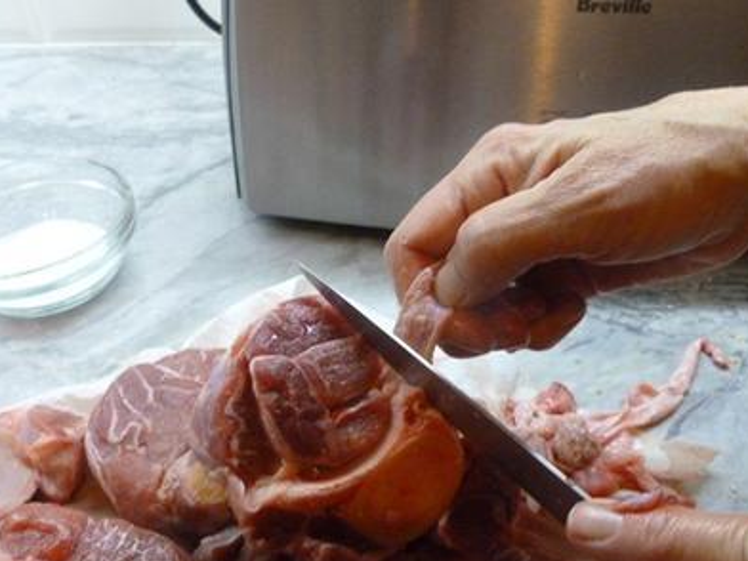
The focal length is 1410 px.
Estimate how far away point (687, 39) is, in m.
0.600
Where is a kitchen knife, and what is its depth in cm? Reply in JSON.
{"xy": [544, 477], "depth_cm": 42.8}
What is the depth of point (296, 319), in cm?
47.1
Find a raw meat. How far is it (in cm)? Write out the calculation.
Location: (327, 428)
Opposite edges: (224, 357), (445, 508)
Size in the image = √((445 - 224)² + (508 - 357)²) = 268 px
Actual size ≈ 8.5 cm
Distance = focal length × actual size / size in the image = 1410 × 8.5 / 268 = 44.7 cm
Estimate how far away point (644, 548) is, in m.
0.398
